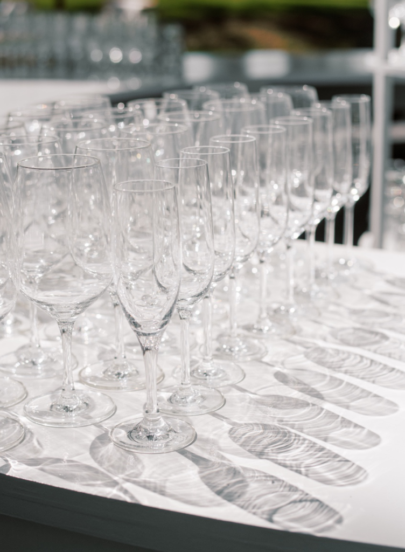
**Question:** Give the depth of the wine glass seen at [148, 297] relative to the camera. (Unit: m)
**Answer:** Maybe 0.884 m.

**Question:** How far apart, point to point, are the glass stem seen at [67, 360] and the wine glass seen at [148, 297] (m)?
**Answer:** Roughly 0.134 m in a straight line.

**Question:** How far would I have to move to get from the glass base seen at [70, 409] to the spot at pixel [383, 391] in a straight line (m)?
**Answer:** Close to 0.277 m.

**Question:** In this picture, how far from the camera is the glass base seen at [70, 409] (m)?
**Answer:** Maybe 0.984 m.

